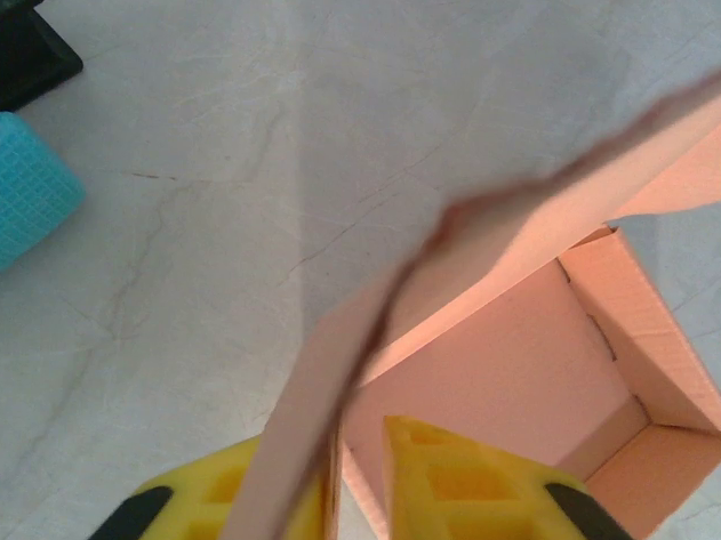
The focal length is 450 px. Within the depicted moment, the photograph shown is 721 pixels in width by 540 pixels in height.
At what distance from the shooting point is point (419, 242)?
0.704ft

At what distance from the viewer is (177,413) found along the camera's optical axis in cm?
17.5

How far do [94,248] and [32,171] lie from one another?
4.1cm

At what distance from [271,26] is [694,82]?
26.1cm

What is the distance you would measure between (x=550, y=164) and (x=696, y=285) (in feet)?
0.357

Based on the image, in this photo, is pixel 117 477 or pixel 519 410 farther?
pixel 519 410

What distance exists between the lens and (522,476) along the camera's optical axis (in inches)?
2.59

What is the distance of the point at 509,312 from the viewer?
0.219 m

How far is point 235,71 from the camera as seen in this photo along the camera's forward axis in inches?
8.18

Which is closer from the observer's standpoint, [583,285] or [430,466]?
[430,466]

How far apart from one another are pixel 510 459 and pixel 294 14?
224 millimetres

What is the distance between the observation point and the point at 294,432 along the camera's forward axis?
81 millimetres

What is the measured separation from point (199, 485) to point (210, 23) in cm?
21.3

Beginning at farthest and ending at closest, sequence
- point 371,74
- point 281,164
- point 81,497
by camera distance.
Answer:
point 371,74 > point 281,164 > point 81,497

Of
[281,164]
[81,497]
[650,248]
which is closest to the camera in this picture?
[81,497]

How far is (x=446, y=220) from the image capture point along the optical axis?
0.220 meters

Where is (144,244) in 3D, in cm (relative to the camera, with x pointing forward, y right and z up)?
(18.4, -9.0, 1.0)

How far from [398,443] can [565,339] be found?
0.577 ft

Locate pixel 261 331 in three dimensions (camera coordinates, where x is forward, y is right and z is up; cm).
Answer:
(18.9, -4.2, -2.6)

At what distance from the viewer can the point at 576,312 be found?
0.749 ft

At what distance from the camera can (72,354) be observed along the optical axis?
17.0cm

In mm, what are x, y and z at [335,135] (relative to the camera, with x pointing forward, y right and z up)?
(214, -12, 64)

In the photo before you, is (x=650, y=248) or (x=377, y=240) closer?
(x=377, y=240)
